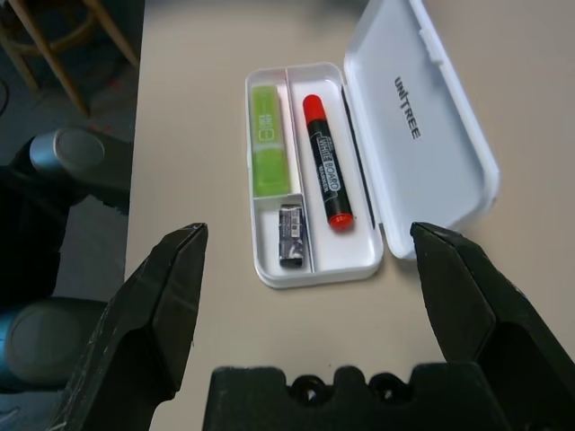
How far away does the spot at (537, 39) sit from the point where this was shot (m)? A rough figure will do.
0.34 m
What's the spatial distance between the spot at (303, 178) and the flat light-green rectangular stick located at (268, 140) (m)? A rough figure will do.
0.04 m
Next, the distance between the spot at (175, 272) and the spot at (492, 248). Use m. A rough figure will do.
0.23 m
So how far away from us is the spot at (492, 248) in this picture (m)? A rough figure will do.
0.24 m
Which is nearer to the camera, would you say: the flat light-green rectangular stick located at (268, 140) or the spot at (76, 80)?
the flat light-green rectangular stick located at (268, 140)
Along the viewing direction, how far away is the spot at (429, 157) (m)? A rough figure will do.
0.21 m
